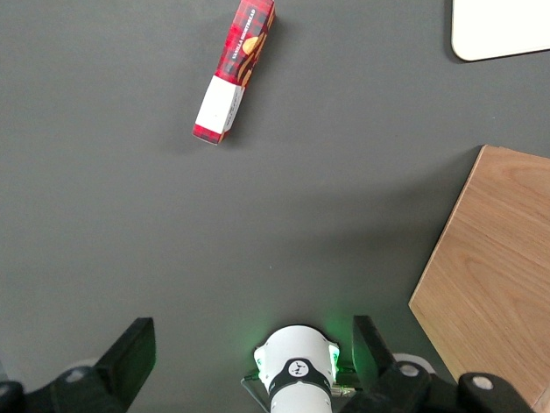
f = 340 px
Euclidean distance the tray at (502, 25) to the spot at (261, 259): 570 mm.
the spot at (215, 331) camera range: 728 mm.
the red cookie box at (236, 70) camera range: 472 mm.
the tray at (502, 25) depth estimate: 543 mm.
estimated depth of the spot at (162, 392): 784 mm.
